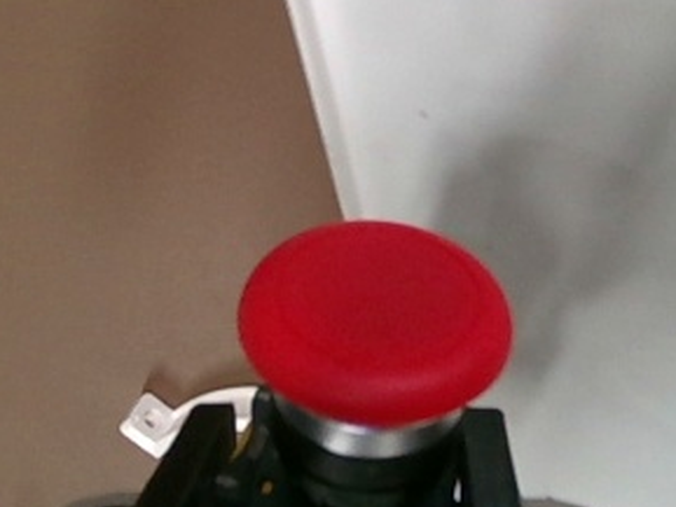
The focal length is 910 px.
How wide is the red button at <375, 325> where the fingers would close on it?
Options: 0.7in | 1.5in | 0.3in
1.5in
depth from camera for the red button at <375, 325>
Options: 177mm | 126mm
126mm
